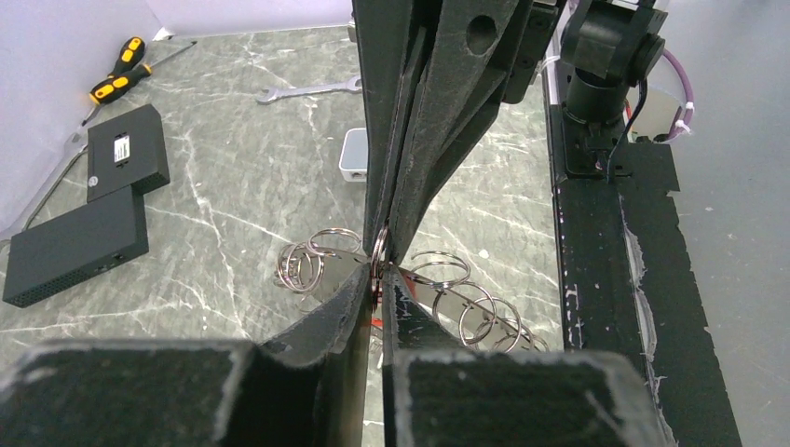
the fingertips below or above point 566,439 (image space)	Above
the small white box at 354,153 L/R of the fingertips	Left
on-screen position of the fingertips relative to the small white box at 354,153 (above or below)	Below
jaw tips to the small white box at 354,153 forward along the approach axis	30.1 centimeters
